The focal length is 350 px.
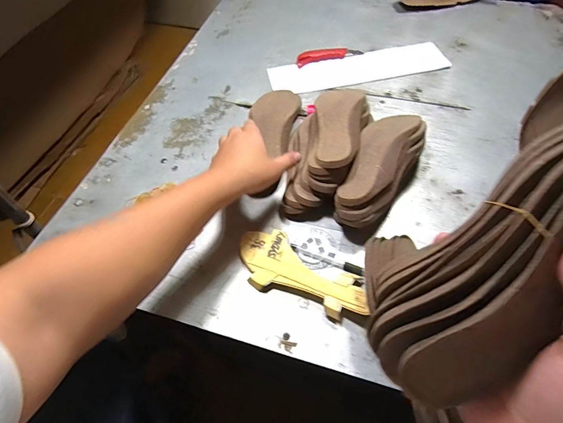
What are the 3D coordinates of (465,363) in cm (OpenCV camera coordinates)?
(12.0, 9.9, 23.0)

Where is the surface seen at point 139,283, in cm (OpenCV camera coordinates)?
(-14.5, 7.3, 36.0)

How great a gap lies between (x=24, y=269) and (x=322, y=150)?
402 mm

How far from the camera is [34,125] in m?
1.221

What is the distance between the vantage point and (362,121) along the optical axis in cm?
61.6

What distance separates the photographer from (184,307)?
50.6 centimetres

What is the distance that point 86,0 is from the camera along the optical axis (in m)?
1.223

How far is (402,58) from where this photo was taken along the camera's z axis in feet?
2.656

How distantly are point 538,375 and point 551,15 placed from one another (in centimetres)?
104.0

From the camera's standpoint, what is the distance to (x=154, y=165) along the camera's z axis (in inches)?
26.15

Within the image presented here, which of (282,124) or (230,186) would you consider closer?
(230,186)

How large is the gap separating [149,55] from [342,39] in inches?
44.00

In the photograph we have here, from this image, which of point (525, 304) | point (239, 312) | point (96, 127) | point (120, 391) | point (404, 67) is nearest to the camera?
point (525, 304)

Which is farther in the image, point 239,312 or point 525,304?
point 239,312

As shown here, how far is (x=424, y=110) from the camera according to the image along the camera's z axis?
71.6cm

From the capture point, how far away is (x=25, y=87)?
1140mm

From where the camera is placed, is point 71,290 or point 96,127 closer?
point 71,290

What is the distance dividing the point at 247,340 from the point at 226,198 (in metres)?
0.197

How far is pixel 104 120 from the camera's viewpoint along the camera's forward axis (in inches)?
54.32

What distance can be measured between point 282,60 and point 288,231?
47.1cm

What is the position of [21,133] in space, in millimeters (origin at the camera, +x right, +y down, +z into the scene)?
(-876, -263, 1191)

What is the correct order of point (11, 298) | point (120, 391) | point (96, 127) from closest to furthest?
point (11, 298), point (120, 391), point (96, 127)

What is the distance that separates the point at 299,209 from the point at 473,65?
56.0 centimetres
